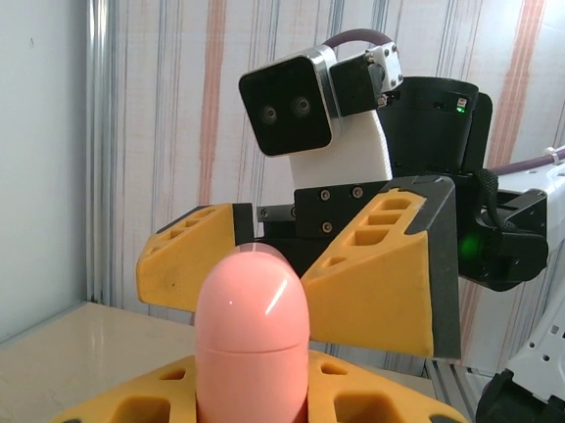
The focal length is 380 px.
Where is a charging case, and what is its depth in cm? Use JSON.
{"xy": [252, 363], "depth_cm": 6.1}
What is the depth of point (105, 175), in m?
0.851
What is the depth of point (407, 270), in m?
0.100
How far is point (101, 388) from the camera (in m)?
0.565
